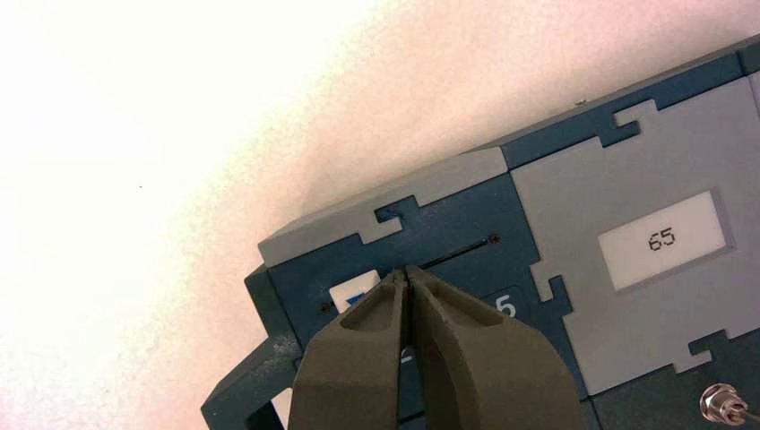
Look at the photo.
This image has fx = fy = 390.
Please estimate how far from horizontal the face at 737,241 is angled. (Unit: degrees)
1 deg
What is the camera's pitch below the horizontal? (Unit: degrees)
85 deg
